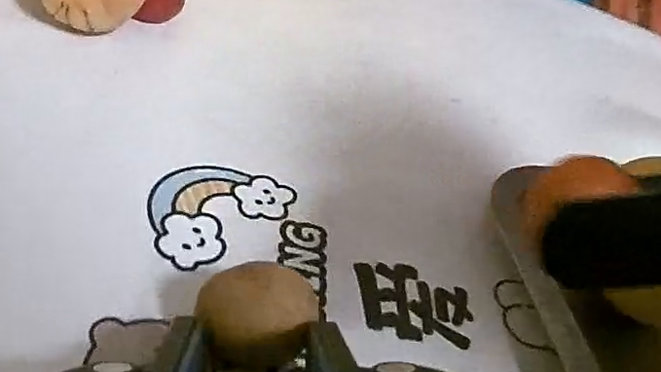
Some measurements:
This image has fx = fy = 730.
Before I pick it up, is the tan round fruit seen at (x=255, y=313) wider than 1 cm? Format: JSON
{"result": true}
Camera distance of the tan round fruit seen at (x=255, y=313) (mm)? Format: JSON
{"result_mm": 162}
